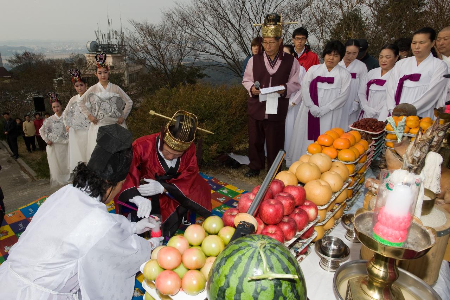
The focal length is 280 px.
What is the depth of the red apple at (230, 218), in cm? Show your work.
Edge pixels: (232, 207), (232, 227)
Physical size ≈ 11.3 cm
Size in the image = 227 − 207 = 20 px
Distance = focal length × physical size / size in the image = 280 × 11.3 / 20 = 158.2 cm
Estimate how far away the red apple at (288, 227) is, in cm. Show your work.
Edge pixels: (283, 216), (294, 236)
Physical size ≈ 13.0 cm
Size in the image = √((294 − 283)² + (236 − 216)²) = 23 px
Distance = focal length × physical size / size in the image = 280 × 13.0 / 23 = 158.3 cm
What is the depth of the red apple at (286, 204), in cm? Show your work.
Edge pixels: (279, 192), (291, 212)
Physical size ≈ 14.6 cm
Size in the image = √((291 − 279)² + (212 − 192)²) = 23 px
Distance = focal length × physical size / size in the image = 280 × 14.6 / 23 = 177.7 cm
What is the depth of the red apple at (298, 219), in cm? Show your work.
Edge pixels: (294, 208), (304, 227)
Physical size ≈ 13.3 cm
Size in the image = √((304 − 294)² + (227 − 208)²) = 21 px
Distance = focal length × physical size / size in the image = 280 × 13.3 / 21 = 177.3 cm
